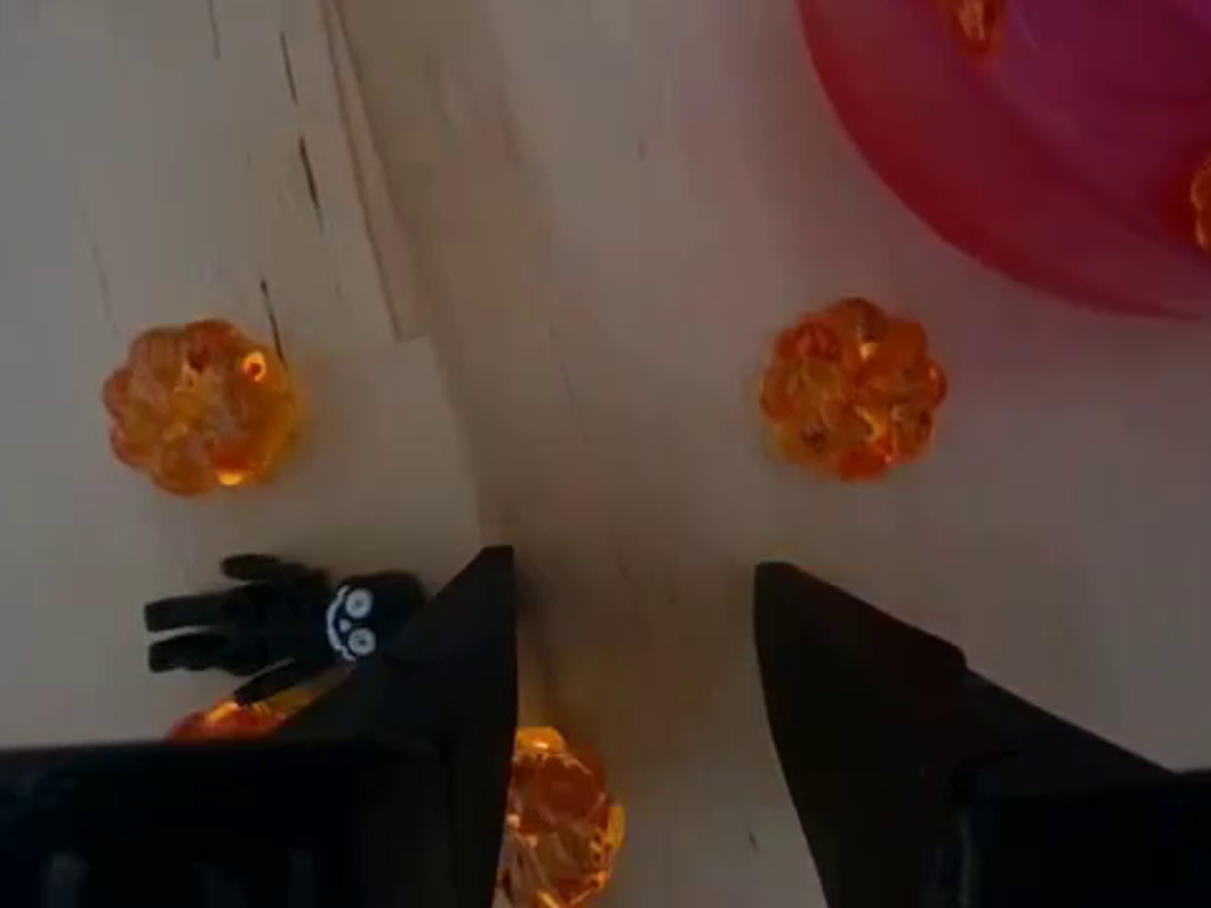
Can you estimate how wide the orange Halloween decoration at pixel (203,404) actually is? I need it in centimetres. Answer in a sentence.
To fit around the orange Halloween decoration at pixel (203,404), the fingers should spread 2.3 centimeters.
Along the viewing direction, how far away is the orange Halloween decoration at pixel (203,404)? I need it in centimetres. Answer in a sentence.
The scene depth at the orange Halloween decoration at pixel (203,404) is 10.6 centimeters.
